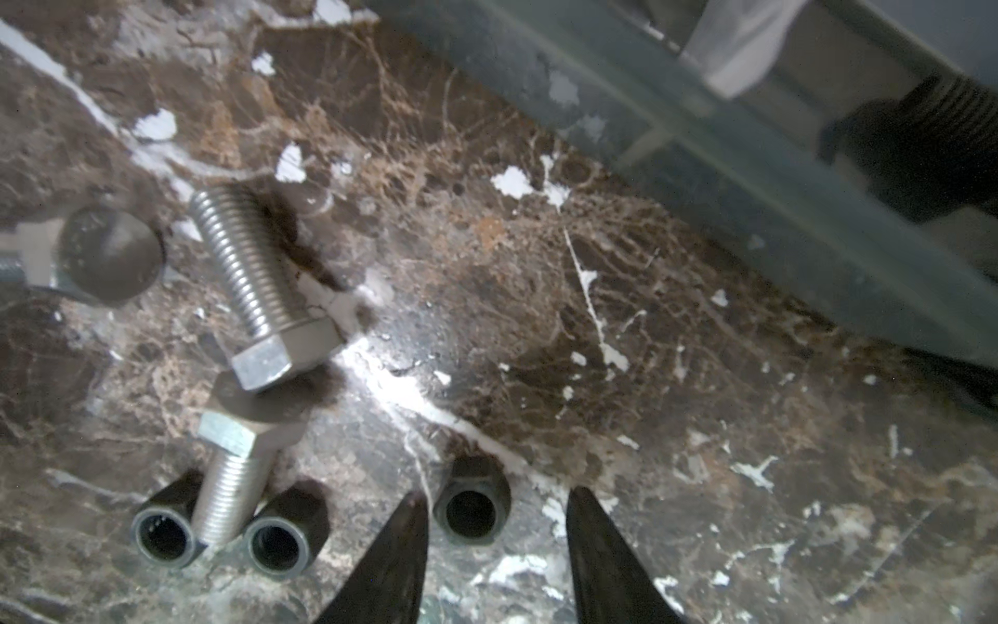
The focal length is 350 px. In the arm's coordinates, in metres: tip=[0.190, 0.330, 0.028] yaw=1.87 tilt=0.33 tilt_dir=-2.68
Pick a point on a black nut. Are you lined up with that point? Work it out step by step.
Black nut: pixel (470, 510)
Where the gripper would land: (497, 489)
Gap right in the image ≈ -0.008 m
Gap up in the image ≈ -0.010 m
Image right, in the arm's axes = (cos(yaw), sin(yaw)) = (cos(1.87), sin(1.87)) = (-0.295, 0.956)
Image up, in the arm's axes = (-sin(yaw), cos(yaw)) = (-0.956, -0.295)
Move = gap right × image right + gap up × image up = -0.008 × (-0.295, 0.956) + (-0.010) × (-0.956, -0.295) = (0.012, -0.005) m
New position = tip + move = (0.190, 0.330) + (0.012, -0.005) = (0.202, 0.325) m
Length of the move = √(0.012² + (-0.005)²) = 0.013 m
Lined up (within 0.02 m)? 0.013 < 0.02, so yes
